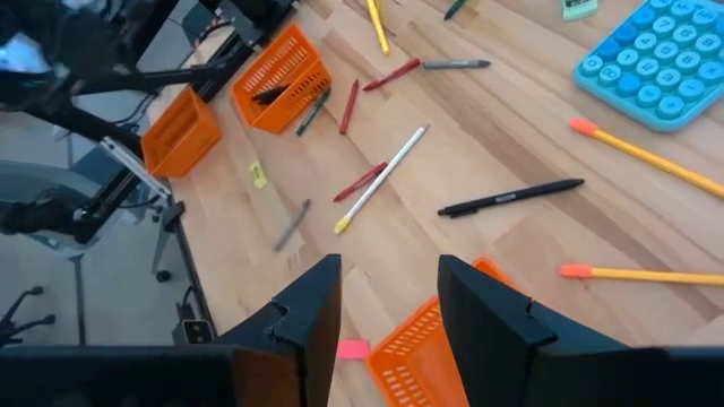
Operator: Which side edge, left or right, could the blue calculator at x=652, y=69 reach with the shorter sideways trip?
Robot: right
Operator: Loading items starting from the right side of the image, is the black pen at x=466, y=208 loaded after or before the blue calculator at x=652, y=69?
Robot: after
